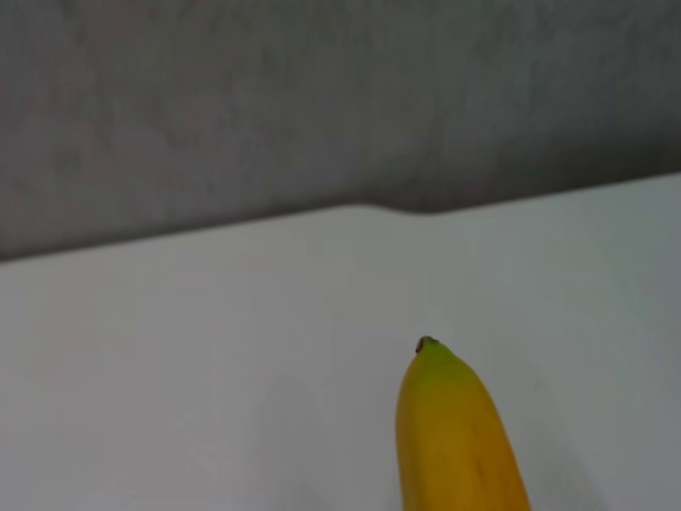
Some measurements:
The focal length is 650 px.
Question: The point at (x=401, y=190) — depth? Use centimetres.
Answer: 43.1

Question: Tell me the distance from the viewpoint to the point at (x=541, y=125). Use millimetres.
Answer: 414

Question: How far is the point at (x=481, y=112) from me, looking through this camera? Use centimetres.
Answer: 40.2

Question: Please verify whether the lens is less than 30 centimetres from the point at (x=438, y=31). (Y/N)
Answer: N

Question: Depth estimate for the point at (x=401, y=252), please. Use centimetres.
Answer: 39.3

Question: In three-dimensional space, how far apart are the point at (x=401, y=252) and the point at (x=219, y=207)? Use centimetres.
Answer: 12.2

